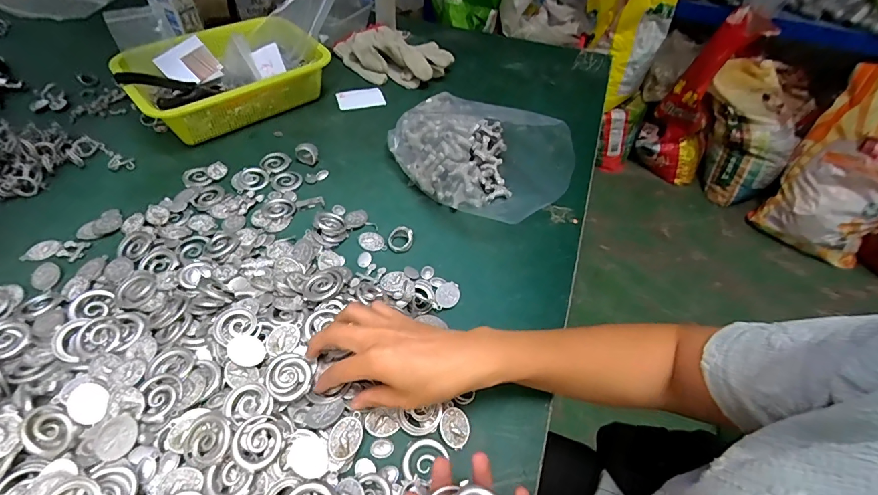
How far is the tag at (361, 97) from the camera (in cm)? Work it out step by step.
Edges: (337, 102), (383, 95)
Actual span ≈ 7.8 cm
Span in pixels = √((383 − 337)² + (102 − 95)²) = 47 px
Focal length ≈ 410 px
Distance from the camera = focal length × actual span ÷ span in pixels = 410 × 7.8 ÷ 47 = 68.0 cm
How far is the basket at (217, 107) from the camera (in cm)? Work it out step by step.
Edges: (134, 104), (331, 53)
Actual span ≈ 31.0 cm
Span in pixels = √((331 − 134)² + (104 − 53)²) = 203 px
Distance from the camera = focal length × actual span ÷ span in pixels = 410 × 31.0 ÷ 203 = 62.6 cm
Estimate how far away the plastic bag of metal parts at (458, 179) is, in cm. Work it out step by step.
Edges: (388, 135), (570, 180)
Actual span ≈ 24.7 cm
Span in pixels = √((570 − 388)² + (180 − 135)²) = 187 px
Distance from the camera = focal length × actual span ÷ span in pixels = 410 × 24.7 ÷ 187 = 54.2 cm
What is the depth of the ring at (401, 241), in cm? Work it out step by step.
Edges: (386, 240), (413, 240)
Actual span ≈ 3.2 cm
Span in pixels = 413 − 386 = 27 px
Distance from the camera = focal length × actual span ÷ span in pixels = 410 × 3.2 ÷ 27 = 48.6 cm
